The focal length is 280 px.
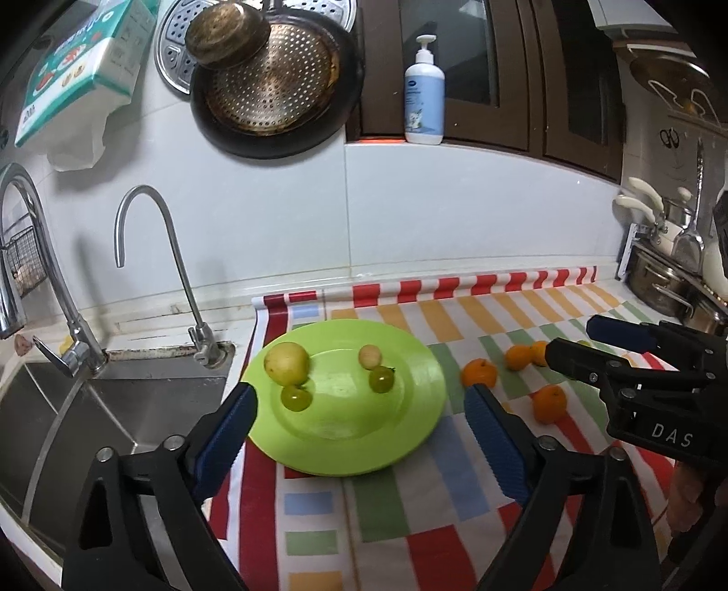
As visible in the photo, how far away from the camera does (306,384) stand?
302mm

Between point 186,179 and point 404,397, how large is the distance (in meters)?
0.407

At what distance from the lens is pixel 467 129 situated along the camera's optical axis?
15.49 inches

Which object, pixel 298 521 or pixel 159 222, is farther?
pixel 159 222

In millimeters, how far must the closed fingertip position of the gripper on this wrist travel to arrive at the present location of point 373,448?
128

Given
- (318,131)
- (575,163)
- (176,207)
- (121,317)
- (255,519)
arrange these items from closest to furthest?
(255,519) → (318,131) → (176,207) → (121,317) → (575,163)

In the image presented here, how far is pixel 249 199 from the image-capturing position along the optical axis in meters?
0.349

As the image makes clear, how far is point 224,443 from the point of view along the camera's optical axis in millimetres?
76

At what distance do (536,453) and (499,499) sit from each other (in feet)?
0.572

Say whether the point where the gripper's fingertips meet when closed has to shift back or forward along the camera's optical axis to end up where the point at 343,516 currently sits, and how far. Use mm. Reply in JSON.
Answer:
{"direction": "forward", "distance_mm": 47}

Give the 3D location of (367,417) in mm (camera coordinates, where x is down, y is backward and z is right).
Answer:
(107, -262, 6)

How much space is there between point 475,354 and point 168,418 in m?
0.406

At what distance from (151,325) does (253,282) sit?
0.726 feet

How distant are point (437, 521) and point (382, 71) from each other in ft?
1.867

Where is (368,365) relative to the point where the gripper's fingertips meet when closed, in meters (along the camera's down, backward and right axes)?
(0.029, -0.180, 0.009)

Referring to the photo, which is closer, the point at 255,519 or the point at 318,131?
the point at 255,519

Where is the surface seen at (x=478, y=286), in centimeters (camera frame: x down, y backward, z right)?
(-4.0, -45.7, 20.5)

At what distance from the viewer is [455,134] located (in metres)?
0.397

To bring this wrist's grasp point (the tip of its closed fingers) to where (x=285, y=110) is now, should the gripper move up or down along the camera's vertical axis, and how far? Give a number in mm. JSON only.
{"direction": "up", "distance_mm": 269}

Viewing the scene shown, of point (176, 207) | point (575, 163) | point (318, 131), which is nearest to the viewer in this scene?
point (318, 131)

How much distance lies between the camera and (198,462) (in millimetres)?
62

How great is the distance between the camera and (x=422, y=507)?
0.181m

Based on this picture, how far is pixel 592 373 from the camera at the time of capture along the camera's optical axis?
0.322ft

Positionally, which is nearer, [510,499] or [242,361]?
[510,499]

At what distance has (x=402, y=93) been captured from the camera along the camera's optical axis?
34.9 centimetres

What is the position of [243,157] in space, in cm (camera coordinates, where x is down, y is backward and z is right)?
(-20.6, -31.6, -16.0)

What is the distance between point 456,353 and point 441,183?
0.249 metres
